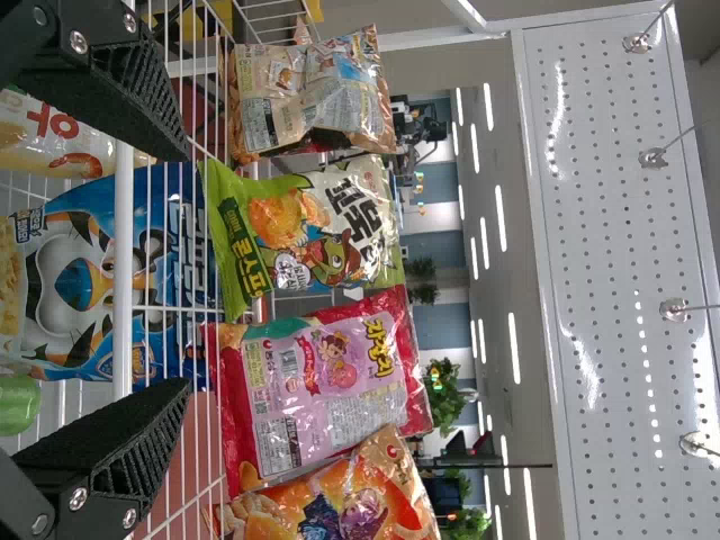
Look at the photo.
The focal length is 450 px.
**Now determine: the spot at pixel 284,245 or the spot at pixel 415,365, which is farther from the camera?**
the spot at pixel 415,365

**Estimate the distance between the camera and the spot at pixel 702,501. Answer in cm.**
44.6 centimeters

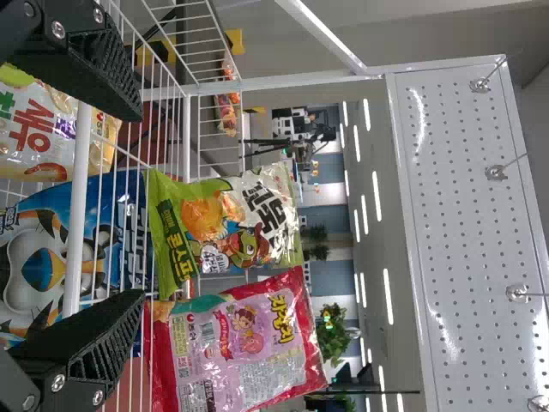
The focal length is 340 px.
**Now determine: the spot at pixel 216,53 or the spot at pixel 531,326, which is farther from the camera?**
the spot at pixel 216,53

**Estimate the distance between the camera and the spot at pixel 486,257. Answer in cm.**
47.1 centimeters

